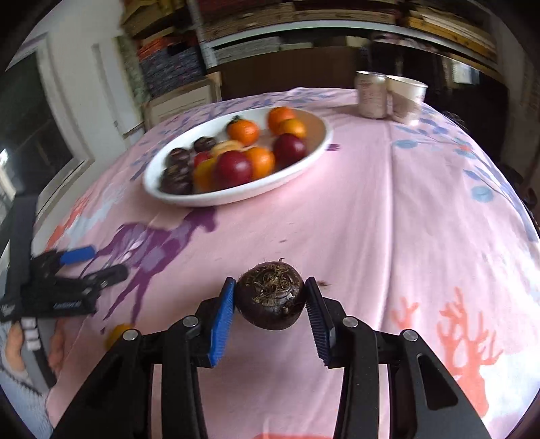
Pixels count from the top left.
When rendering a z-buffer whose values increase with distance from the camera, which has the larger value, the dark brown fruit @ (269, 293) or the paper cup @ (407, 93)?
the paper cup
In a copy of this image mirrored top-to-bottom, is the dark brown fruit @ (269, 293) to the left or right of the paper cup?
left
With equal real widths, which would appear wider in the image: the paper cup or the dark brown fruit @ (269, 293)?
the dark brown fruit
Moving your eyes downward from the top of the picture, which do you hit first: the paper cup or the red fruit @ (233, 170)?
the paper cup
